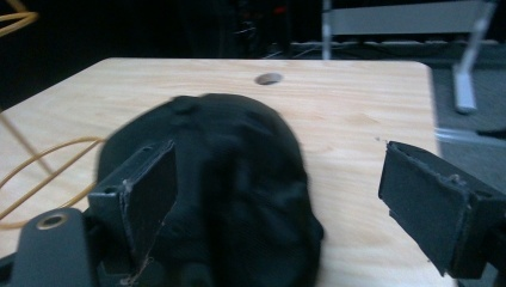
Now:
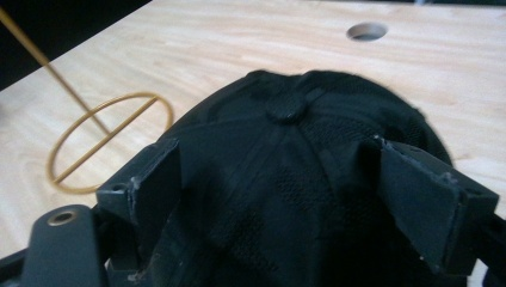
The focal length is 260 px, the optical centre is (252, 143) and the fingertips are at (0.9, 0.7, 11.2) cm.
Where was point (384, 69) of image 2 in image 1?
[280, 102]
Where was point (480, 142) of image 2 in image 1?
[338, 140]
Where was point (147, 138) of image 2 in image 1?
[90, 172]
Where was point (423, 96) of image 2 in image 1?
[302, 116]
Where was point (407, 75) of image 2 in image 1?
[294, 104]
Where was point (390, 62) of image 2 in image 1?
[283, 97]
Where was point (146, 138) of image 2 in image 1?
[89, 172]
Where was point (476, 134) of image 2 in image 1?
[336, 135]
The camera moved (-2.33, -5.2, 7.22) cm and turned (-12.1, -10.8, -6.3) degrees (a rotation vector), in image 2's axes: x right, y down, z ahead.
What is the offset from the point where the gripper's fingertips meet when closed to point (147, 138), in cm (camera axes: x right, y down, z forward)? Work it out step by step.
Same point in image 1: (90, 172)
Lens distortion: small
Corrected for the turn = (90, 172) rotated by (12.1, 10.8, 6.3) degrees = (152, 103)
Parallax in y = 103 - 138 = -35 px
Pixels from centre = 103 - 143 = -40 px
Depth = (focal length * move down - pixels from centre * move ahead) / parallax = (260 * (-5.2) - (-40) * 7.22) / (-35) = (-1352 - (-288.8)) / (-35) = -1063.2 / (-35) = 30.4 cm
Right of the camera = (x - centre x) * depth / focal length = (147 - 252) * 30.4 / 260 = -12.3 cm
Down from the camera = (y - centre y) * depth / focal length = (138 - 143) * 30.4 / 260 = -0.6 cm
Offset = (right, down, depth) - fingertips = (-12.3, -0.6, 30.4) - (0.9, 0.7, 11.2) = (-13.2, -1.3, 19.2) cm
Would the fingertips close on that exact spot? no
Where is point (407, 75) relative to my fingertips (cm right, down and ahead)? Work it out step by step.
Same point in image 1: (294, 104)
Lens distortion: small
Corrected for the turn = (294, 104) rotated by (12.1, 10.8, 6.3) degrees = (358, 50)
Parallax in x = 358 - 407 = -49 px
Pixels from centre = 358 - 252 = 106 px
Depth = (focal length * move right - pixels from centre * move ahead) / parallax = (260 * (-2.33) - 106 * 7.22) / (-49) = (-605.8 - 765.32) / (-49) = -1371.12 / (-49) = 28.0 cm
Right of the camera = (x - centre x) * depth / focal length = (407 - 252) * 28.0 / 260 = 16.7 cm
Down from the camera = (y - centre y) * depth / focal length = (75 - 143) * 28.0 / 260 = -7.3 cm
Offset = (right, down, depth) - fingertips = (16.7, -7.3, 28.0) - (0.9, 0.7, 11.2) = (15.8, -8.0, 16.8) cm
Would the fingertips close on that exact spot? no
